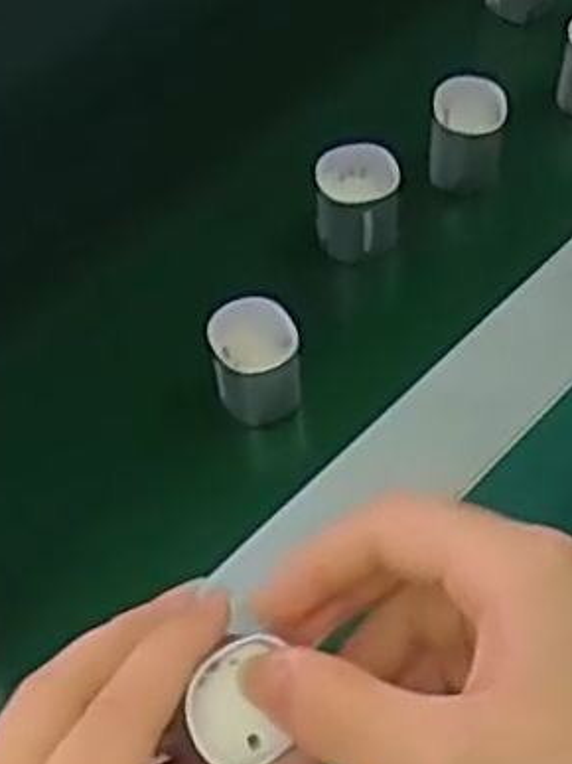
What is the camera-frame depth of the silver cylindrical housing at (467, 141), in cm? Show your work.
Opposite edges: (472, 74), (464, 192)
Actual size across the line of sight ~ 4.7 cm
Apparent size = sqrt((472 - 464)**2 + (192 - 74)**2) = 118 px
Focal length ~ 1180 px
Depth = focal length * actual size / apparent size = 1180 * 4.7 / 118 = 47.0 cm
